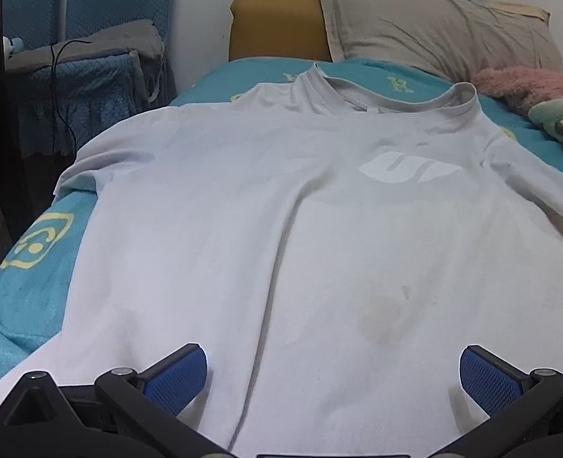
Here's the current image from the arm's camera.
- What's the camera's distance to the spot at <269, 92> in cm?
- 47.9 cm
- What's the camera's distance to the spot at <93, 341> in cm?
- 15.7 cm
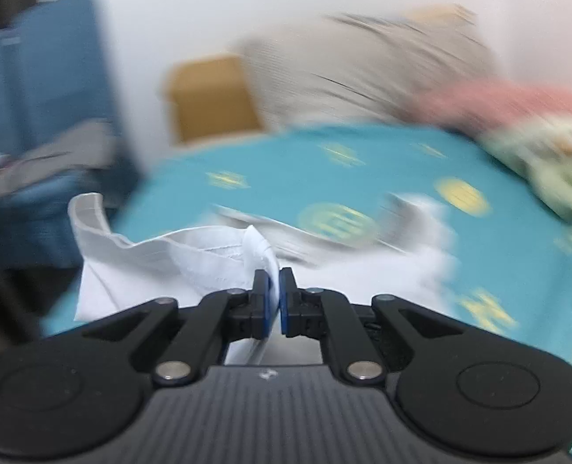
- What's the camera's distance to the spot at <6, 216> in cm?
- 58.7 cm
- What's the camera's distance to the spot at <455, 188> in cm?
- 44.3 cm
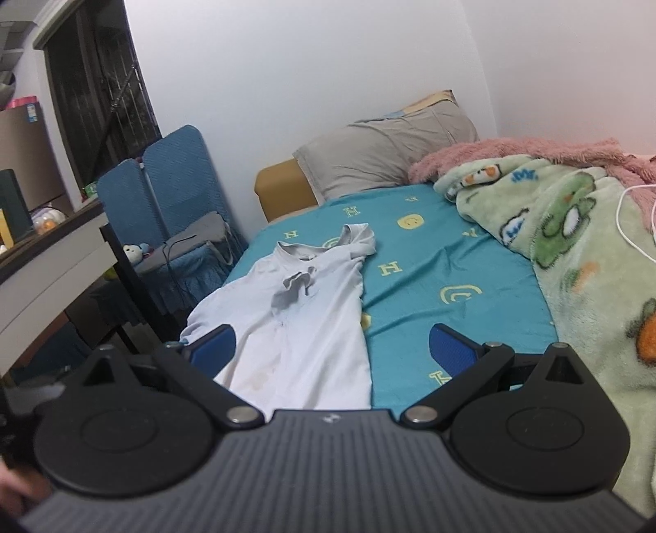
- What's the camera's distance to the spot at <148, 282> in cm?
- 107.7 cm
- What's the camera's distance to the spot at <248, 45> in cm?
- 104.8 cm
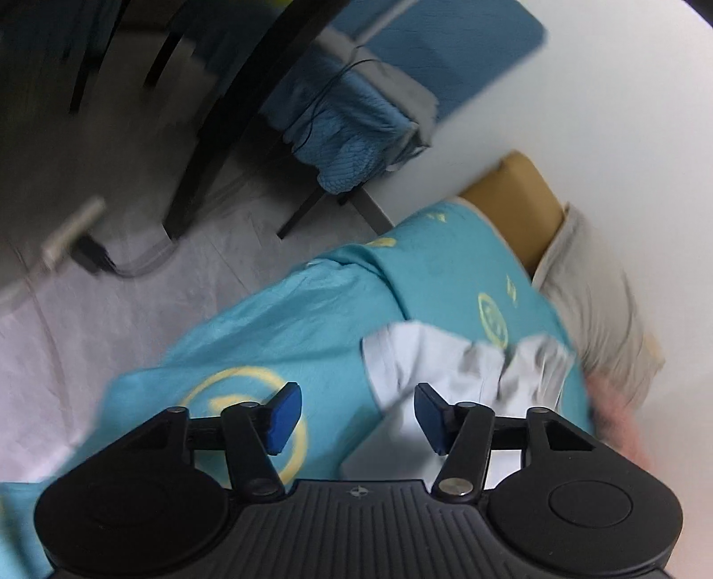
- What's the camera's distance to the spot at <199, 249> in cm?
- 62.1 cm
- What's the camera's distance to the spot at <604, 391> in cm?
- 69.0 cm
